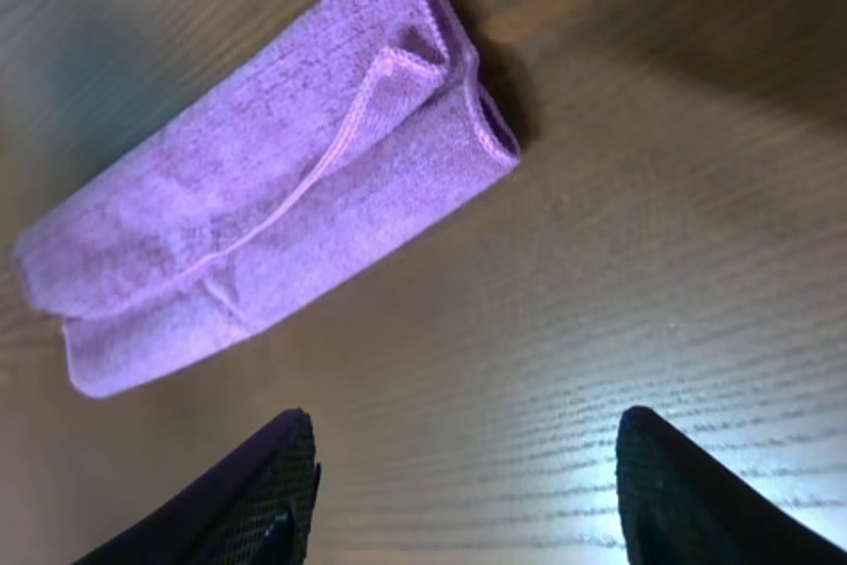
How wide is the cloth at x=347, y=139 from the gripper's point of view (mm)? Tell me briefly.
A gripper closing on the cloth at x=347, y=139 needs an opening of about 100 millimetres.

